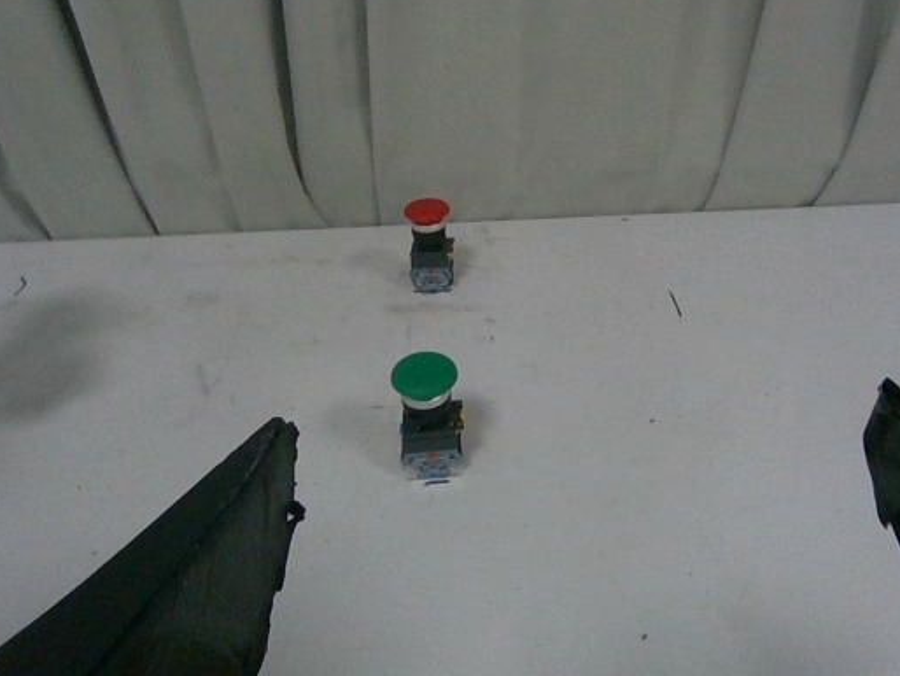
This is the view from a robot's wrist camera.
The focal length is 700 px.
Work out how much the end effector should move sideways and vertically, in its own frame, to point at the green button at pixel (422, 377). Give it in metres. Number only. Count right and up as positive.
(-0.051, -0.185)
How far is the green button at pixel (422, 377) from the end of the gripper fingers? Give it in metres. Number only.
0.303
